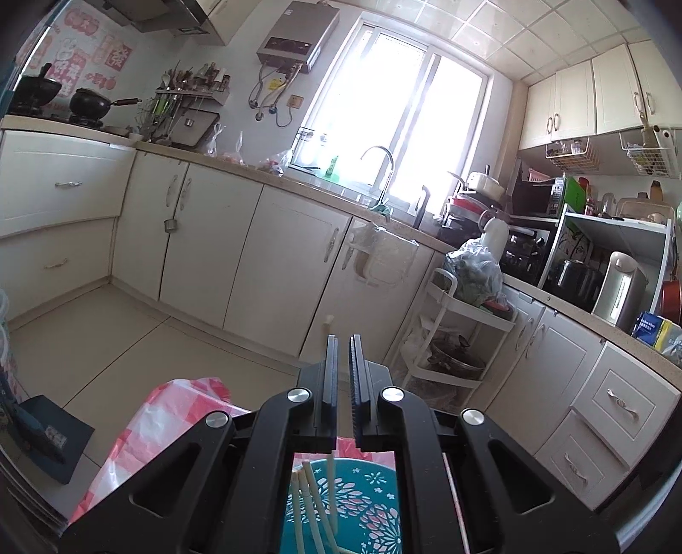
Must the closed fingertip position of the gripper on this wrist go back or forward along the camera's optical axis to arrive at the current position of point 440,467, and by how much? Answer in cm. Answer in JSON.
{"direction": "back", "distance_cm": 8.4}

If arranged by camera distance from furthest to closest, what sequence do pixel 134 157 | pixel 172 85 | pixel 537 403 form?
pixel 172 85, pixel 134 157, pixel 537 403

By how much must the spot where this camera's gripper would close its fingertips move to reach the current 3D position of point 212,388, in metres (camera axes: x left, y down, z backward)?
(0.246, 0.183, -0.304)

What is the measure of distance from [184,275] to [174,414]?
0.922m

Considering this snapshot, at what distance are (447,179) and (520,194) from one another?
0.506 metres

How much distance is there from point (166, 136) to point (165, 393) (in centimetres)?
158.1

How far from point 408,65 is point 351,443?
2104 mm

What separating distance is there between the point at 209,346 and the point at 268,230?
586 mm

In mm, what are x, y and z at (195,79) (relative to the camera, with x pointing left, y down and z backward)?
(930, -1282, -1141)

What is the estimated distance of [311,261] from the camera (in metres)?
1.030

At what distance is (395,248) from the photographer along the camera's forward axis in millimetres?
882

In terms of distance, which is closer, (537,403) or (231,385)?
(537,403)

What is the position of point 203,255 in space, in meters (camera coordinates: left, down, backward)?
(0.577, -0.089, -1.011)

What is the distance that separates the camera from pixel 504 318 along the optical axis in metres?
0.861

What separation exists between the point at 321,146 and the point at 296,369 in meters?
1.285

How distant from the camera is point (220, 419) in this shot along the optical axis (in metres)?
0.065

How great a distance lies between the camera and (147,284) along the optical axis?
1.034 meters

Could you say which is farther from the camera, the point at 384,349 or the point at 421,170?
the point at 421,170

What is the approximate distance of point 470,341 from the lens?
3.607 feet

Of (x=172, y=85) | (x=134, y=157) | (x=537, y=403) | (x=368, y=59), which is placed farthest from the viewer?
(x=368, y=59)

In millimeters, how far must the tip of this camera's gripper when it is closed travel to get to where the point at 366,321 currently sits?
978

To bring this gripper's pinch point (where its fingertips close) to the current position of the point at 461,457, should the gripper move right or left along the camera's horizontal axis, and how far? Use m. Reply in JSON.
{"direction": "right", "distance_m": 0.036}

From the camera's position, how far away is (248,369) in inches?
40.77

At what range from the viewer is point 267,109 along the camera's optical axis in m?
1.333

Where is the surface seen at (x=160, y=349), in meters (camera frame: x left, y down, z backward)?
(0.740, 0.301, -0.875)

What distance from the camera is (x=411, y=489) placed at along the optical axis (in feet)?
0.137

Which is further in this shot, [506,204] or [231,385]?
[506,204]
